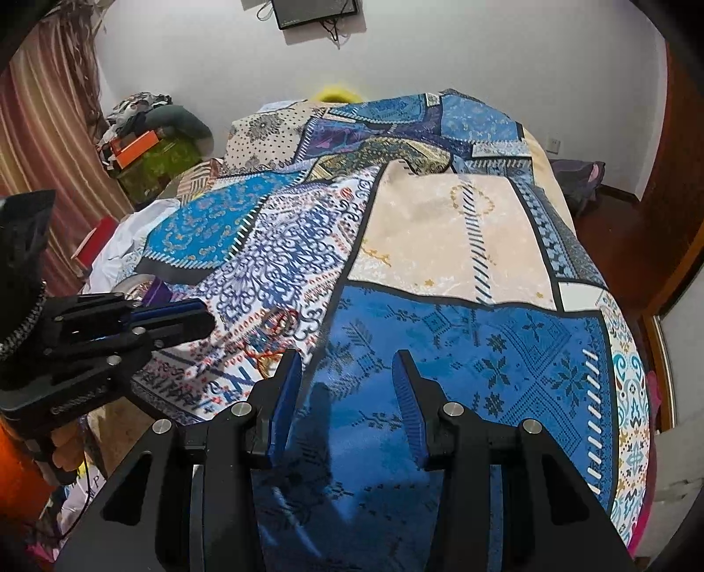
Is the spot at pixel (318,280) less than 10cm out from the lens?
no
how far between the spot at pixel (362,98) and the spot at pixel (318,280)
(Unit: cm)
141.9cm
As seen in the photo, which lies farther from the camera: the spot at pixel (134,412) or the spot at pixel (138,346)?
the spot at pixel (134,412)
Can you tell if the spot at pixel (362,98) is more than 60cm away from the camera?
yes
